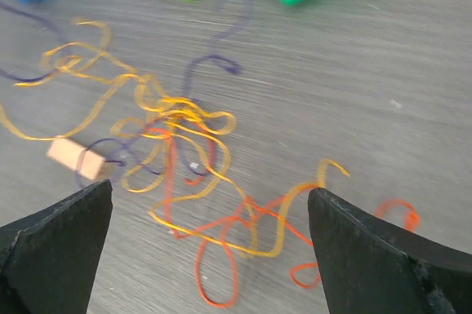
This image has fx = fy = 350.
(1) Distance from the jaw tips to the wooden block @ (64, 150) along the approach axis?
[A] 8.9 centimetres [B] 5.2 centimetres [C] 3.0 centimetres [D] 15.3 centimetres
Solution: [D]
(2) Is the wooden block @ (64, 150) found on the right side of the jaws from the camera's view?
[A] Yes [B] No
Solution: [B]
